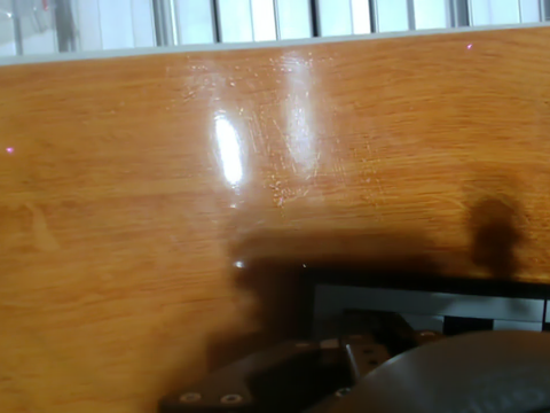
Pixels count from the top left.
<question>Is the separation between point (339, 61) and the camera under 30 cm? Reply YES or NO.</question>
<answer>YES</answer>
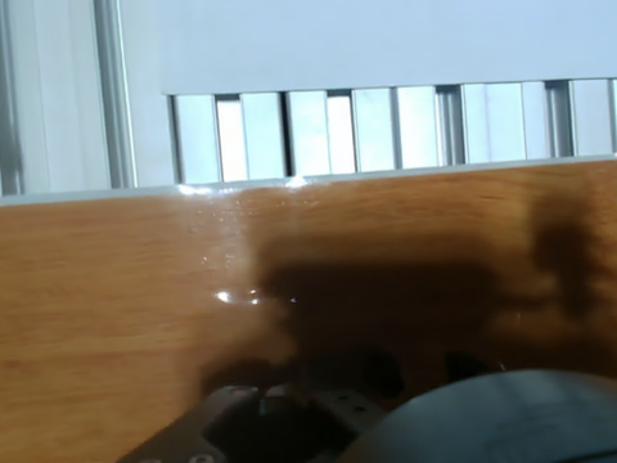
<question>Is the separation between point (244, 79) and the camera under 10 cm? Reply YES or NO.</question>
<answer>NO</answer>
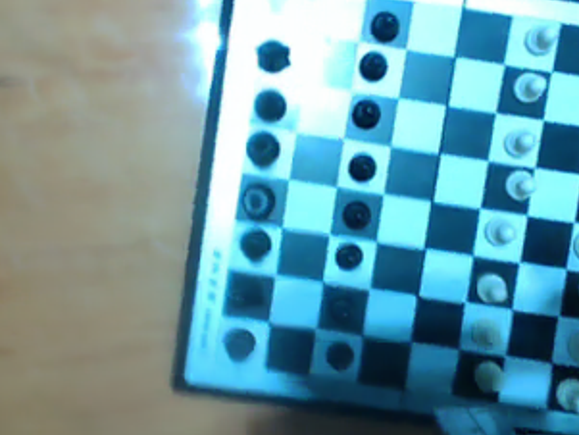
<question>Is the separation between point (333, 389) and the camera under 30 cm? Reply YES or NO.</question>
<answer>NO</answer>
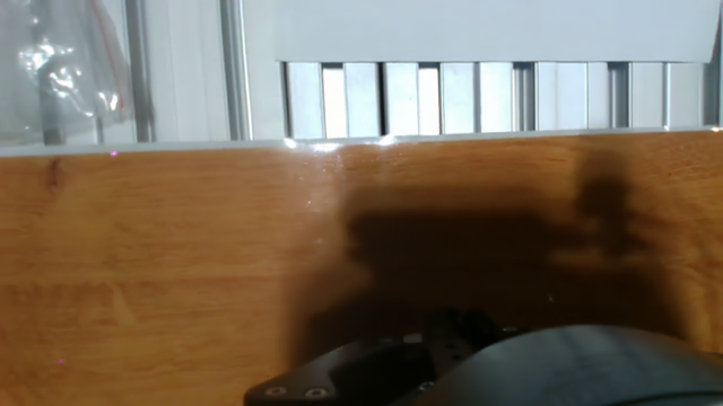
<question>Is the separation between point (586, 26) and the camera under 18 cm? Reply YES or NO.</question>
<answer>NO</answer>
